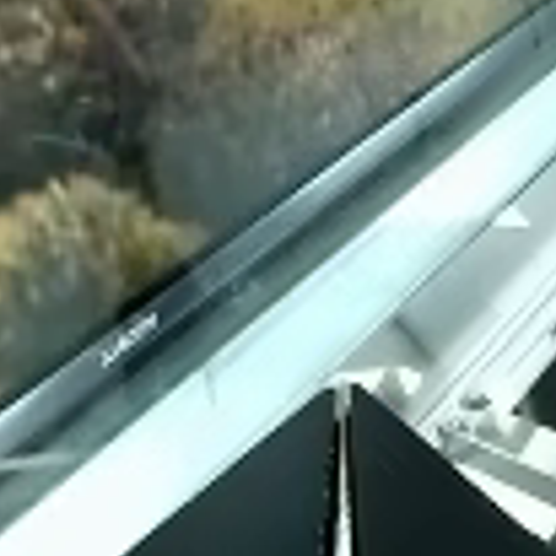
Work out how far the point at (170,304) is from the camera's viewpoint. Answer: 46.2cm
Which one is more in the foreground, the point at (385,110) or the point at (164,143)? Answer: the point at (164,143)
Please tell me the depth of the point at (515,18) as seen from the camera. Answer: 65.4cm
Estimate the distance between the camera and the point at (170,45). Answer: 46.4cm
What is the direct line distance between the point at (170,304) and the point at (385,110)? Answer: 15.7cm
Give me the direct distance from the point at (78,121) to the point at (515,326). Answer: 26.5cm
